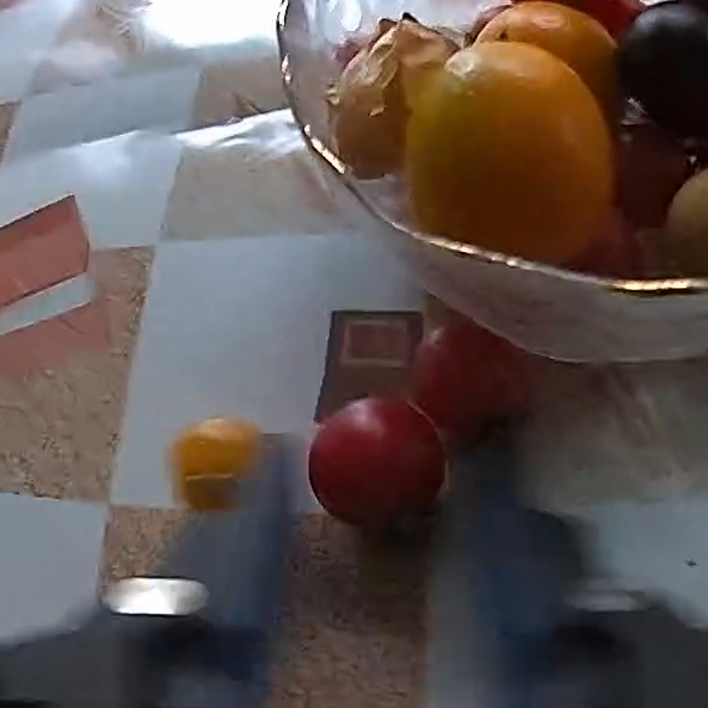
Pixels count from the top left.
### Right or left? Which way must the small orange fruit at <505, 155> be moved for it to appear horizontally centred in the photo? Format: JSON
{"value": "left"}

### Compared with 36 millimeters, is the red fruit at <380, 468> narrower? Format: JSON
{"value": true}

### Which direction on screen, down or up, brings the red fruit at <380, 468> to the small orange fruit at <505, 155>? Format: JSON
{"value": "up"}

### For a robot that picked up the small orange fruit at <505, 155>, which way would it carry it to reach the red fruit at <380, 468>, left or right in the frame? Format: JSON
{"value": "left"}

